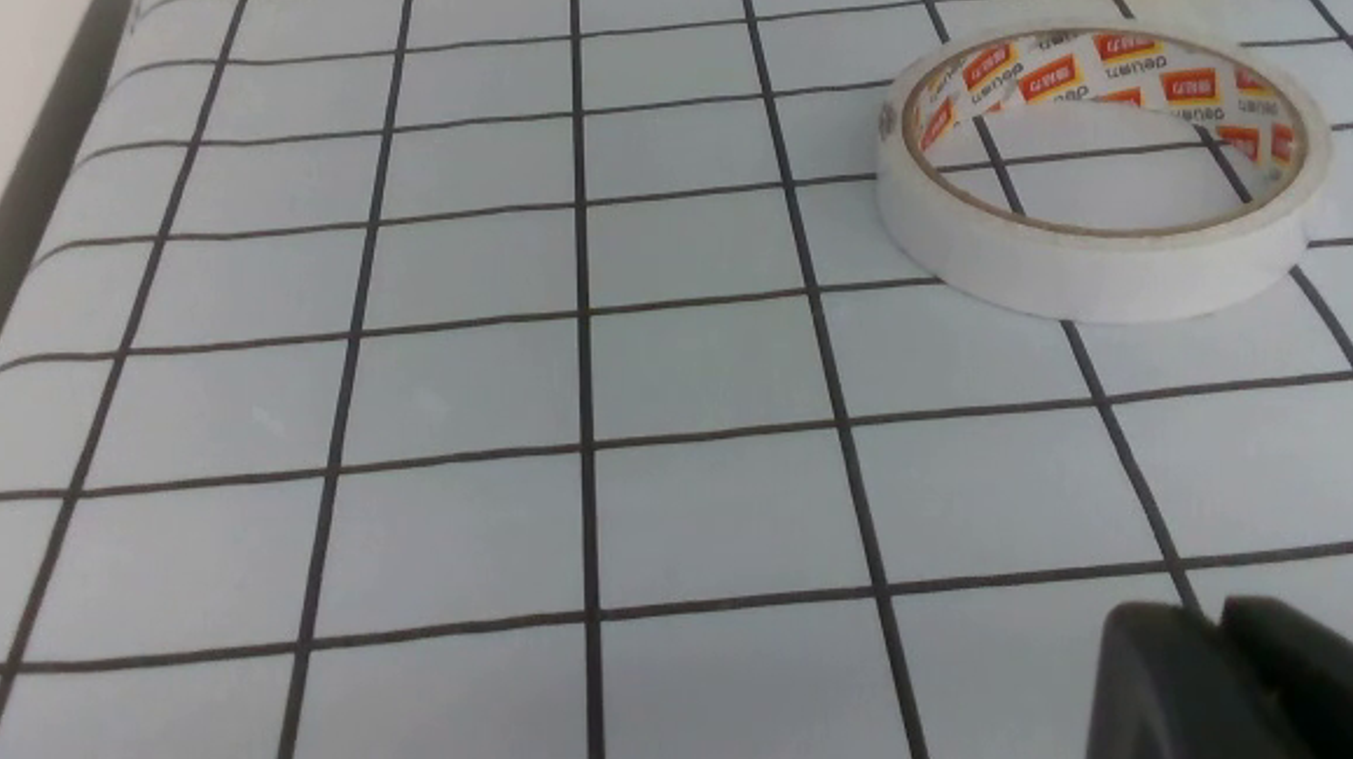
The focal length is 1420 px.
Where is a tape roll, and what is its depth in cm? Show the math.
Location: (1015, 260)
Endpoints: (880, 162), (1324, 179)
Span in the image = √((1324 - 880)² + (179 - 162)²) = 444 px
Physical span ≈ 9.7 cm
Depth = focal length · physical span / span in the image = 1420 · 9.7 / 444 = 31.0 cm
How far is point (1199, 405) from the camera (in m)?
0.292
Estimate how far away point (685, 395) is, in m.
0.304
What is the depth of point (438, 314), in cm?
33.1
